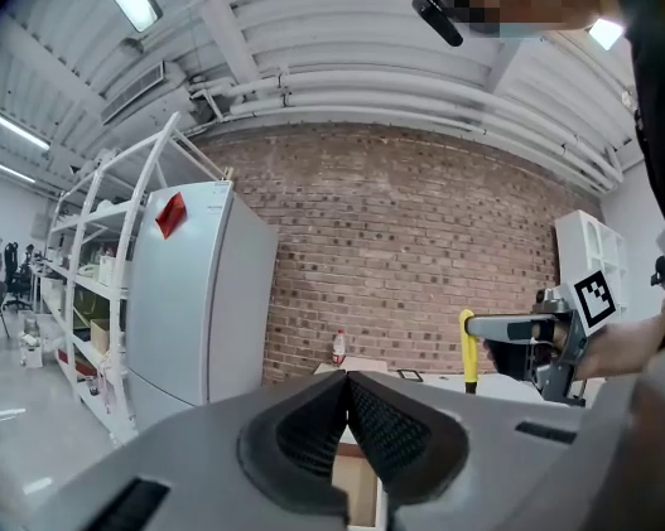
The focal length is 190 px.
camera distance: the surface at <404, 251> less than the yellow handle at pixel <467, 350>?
No.
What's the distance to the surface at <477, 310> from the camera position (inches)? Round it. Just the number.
40
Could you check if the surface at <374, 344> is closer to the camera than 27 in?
No.
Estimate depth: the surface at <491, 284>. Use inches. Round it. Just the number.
41
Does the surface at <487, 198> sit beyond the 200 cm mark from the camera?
No.
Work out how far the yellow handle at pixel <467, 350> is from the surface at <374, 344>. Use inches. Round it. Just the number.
37
